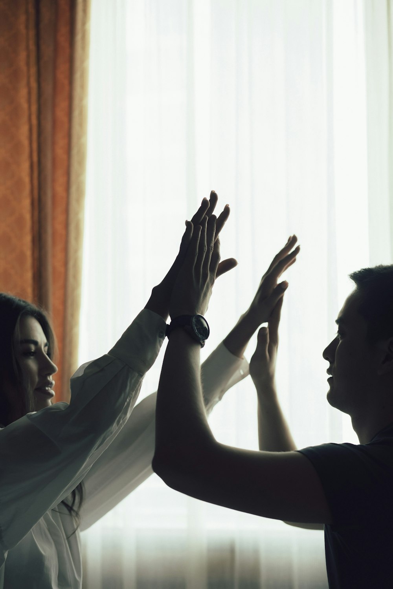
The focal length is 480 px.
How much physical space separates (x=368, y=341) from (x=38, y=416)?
0.62 metres

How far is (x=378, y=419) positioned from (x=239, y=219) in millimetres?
1483

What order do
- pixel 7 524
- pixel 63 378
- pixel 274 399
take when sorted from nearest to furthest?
1. pixel 7 524
2. pixel 274 399
3. pixel 63 378

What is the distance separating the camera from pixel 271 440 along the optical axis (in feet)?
3.95

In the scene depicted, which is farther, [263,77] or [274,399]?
[263,77]

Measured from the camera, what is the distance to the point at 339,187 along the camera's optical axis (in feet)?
7.44

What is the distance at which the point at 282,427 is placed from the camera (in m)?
1.20

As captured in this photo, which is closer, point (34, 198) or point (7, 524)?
point (7, 524)

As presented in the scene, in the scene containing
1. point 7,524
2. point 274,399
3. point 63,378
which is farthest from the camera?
point 63,378

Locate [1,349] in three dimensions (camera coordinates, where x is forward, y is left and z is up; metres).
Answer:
(1.18, 0.48, -0.13)

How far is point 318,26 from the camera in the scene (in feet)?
7.51

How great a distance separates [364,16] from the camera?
2285 millimetres

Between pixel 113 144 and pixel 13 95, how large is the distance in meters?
0.57

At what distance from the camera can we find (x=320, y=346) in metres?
2.18

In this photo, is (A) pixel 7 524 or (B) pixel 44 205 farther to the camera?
(B) pixel 44 205

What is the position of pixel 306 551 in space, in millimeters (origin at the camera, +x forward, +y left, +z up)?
(2057, -467, -1096)

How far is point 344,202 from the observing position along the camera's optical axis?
7.41ft

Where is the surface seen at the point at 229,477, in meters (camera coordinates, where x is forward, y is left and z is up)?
(0.67, -0.05, -0.25)

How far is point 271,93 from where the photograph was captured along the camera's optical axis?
228 centimetres

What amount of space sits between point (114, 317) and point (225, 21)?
4.96ft

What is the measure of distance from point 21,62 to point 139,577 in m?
2.45

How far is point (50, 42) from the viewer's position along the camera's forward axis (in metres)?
2.39

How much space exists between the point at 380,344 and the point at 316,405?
1.35 metres
